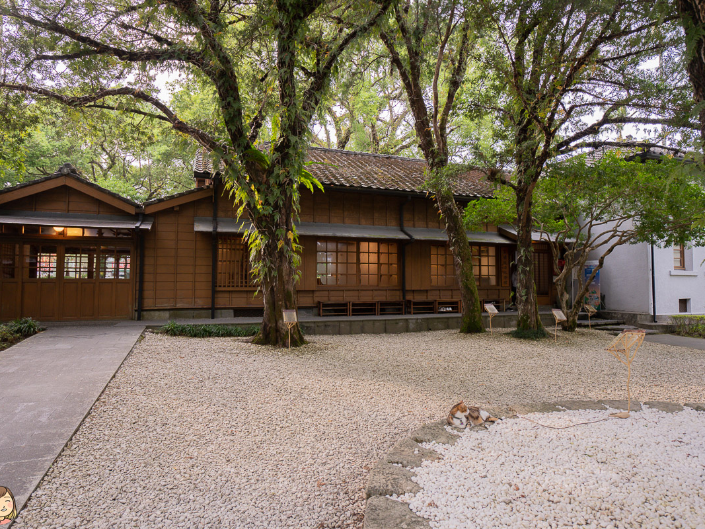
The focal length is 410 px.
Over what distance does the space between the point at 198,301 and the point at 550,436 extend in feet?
30.1

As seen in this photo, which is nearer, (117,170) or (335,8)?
(335,8)

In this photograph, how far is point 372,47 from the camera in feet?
33.3

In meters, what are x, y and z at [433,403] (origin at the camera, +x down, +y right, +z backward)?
(1.43, 0.84, -4.19)

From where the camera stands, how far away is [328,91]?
24.6 ft

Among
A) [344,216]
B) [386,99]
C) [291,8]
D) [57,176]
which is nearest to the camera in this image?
[291,8]

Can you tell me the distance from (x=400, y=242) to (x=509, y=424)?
28.7 ft

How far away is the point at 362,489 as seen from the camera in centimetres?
247

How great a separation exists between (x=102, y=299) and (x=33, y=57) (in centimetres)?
517

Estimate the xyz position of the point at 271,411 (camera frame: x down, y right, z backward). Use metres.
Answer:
(1.41, -0.77, -3.95)

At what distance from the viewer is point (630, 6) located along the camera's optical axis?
525 centimetres

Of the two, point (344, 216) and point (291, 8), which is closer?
point (291, 8)

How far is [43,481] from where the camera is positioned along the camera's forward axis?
99.7 inches

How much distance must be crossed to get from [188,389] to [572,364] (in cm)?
561

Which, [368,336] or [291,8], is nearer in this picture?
[291,8]

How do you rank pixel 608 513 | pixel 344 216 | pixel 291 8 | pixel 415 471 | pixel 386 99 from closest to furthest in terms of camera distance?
pixel 608 513, pixel 415 471, pixel 291 8, pixel 344 216, pixel 386 99

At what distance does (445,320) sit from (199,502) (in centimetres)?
911

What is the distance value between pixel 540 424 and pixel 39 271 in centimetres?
1074

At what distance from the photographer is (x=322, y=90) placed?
24.1ft

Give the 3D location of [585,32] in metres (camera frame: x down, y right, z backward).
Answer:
(-3.98, 4.01, -6.88)

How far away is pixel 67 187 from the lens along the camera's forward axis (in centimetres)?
967

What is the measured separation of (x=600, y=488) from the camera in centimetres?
220

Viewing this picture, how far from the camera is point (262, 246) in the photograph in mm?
7478
